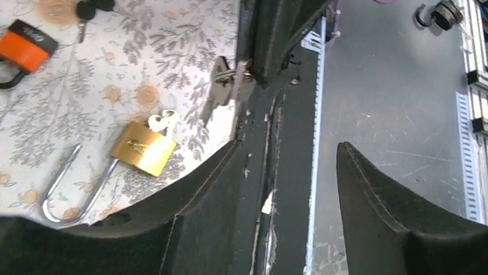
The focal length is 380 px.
Q1. After the wrist spins the camera 360 degrees about its viewing axis, where does the orange padlock appear, right or left?
[A] left [B] right
A1. A

Q2. Would you be wrong to say the orange padlock is in neither the centre nor the left of the picture?
[A] no [B] yes
A2. B

